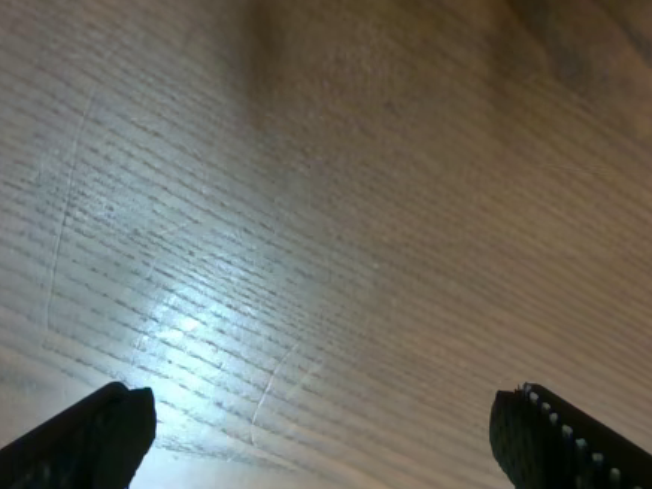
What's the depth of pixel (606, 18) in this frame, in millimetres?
It's roughly 149 millimetres from the lens.
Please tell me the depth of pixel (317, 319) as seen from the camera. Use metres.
The camera is 0.180 metres from pixel (317, 319).
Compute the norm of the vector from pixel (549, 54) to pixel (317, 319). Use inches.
Close to 4.7 inches.
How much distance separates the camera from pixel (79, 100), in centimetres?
It's roughly 14.3 centimetres from the lens.
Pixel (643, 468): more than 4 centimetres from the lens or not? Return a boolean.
true
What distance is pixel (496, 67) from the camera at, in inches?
Depth: 6.0 inches.
